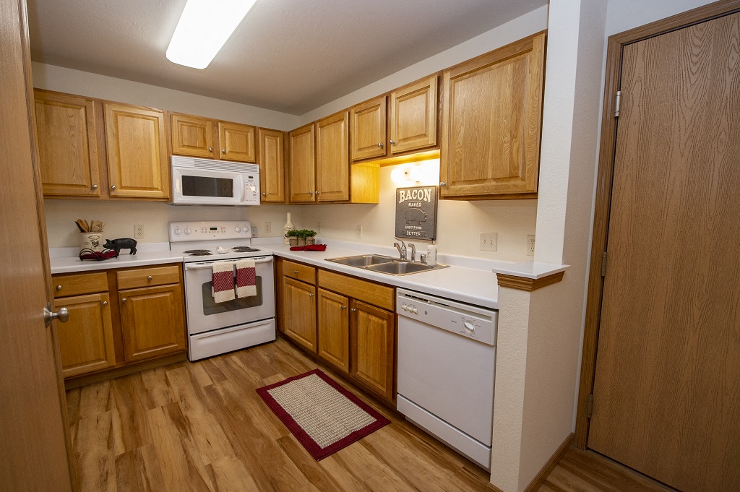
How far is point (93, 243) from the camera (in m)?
2.609
